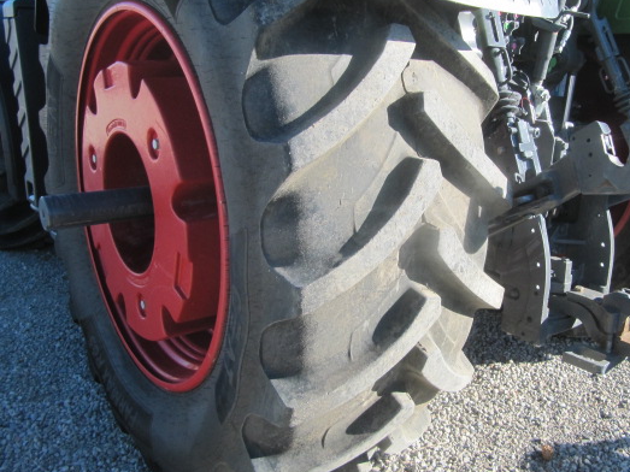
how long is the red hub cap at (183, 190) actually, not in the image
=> I make the red hub cap at (183, 190) about 1.29 m.
